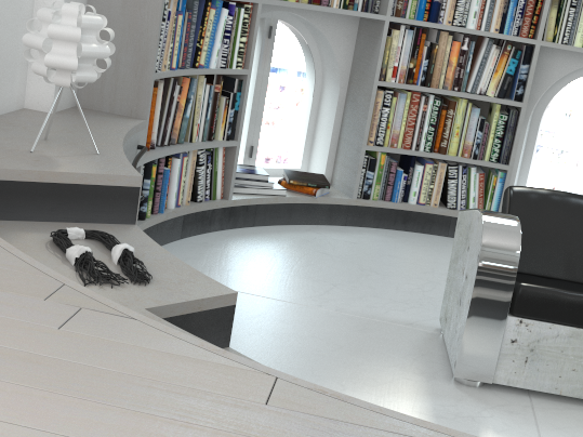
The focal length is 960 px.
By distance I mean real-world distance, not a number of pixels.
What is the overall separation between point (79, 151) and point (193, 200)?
1691mm

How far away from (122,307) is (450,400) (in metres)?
1.88

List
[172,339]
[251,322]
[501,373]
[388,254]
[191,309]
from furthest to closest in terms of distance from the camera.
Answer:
[388,254] → [251,322] → [501,373] → [191,309] → [172,339]

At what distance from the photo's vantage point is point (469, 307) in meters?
3.66

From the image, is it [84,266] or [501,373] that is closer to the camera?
[84,266]

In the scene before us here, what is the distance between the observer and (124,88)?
4309 mm

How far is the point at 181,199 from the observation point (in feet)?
16.3

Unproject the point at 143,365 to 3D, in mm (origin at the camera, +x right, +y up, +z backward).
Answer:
(-278, -275, -1800)

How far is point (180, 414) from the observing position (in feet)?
5.36

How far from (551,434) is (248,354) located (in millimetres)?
1152

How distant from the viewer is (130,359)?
5.95ft

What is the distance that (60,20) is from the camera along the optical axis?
3.43 m

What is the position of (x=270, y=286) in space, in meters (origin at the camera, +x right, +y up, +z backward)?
(-0.10, -0.32, -4.54)

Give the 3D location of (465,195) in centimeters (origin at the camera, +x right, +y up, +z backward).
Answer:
(109, 15, -599)

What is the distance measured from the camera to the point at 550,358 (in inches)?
146

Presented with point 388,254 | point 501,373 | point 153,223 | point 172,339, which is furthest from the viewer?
point 388,254

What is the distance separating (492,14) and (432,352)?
2.57 meters

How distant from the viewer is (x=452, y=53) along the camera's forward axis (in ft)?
18.9

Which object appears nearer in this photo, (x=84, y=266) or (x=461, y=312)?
(x=84, y=266)

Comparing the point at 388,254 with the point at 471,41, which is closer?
the point at 388,254

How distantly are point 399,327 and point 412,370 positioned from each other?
476 mm

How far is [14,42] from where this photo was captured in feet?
12.7

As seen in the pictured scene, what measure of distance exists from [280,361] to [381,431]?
201 centimetres
